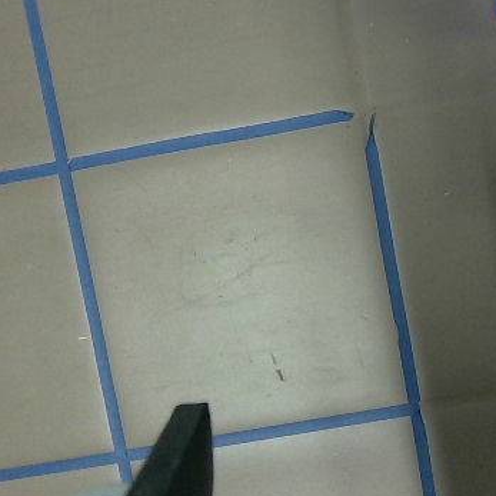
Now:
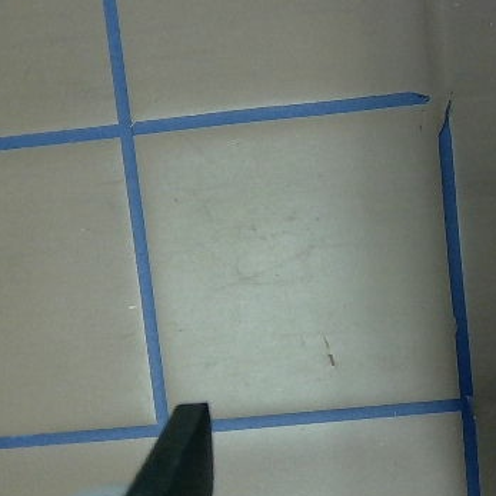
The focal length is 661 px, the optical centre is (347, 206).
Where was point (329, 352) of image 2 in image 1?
[277, 368]
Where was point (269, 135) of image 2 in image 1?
[202, 161]
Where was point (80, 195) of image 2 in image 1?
[24, 233]
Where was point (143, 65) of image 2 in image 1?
[76, 103]
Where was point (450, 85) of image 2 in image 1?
[373, 100]
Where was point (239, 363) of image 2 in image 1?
[190, 386]
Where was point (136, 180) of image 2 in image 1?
[77, 215]
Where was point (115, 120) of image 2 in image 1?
[52, 158]
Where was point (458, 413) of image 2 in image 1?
[407, 418]
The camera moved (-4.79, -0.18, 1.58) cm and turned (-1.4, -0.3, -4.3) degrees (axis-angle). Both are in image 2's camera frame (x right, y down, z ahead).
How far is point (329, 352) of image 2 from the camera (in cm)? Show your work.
Same point in image 1: (277, 368)
Lens distortion: small
With the camera's turn undone = (277, 368) rotated by (1.4, 0.3, 4.3) degrees = (270, 345)
Shift in x = 270 − 329 = -59 px
Pixels from centre = 270 − 347 = -77 px
Depth = (focal length × move right − pixels from centre × move ahead) / shift = (661 × (-4.79) − (-77) × 1.58) / (-59) = (-3166.19 − (-121.66)) / (-59) = -3044.53 / (-59) = 51.6 cm
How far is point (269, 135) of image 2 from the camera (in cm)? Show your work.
Same point in image 1: (202, 161)
Lens distortion: small
With the camera's turn undone = (202, 161) rotated by (1.4, 0.3, 4.3) degrees = (210, 134)
Shift in x = 210 − 269 = -59 px
Pixels from centre = 210 − 347 = -137 px
Depth = (focal length × move right − pixels from centre × move ahead) / shift = (661 × (-4.79) − (-137) × 1.58) / (-59) = (-3166.19 − (-216.46)) / (-59) = -2949.73 / (-59) = 50.0 cm
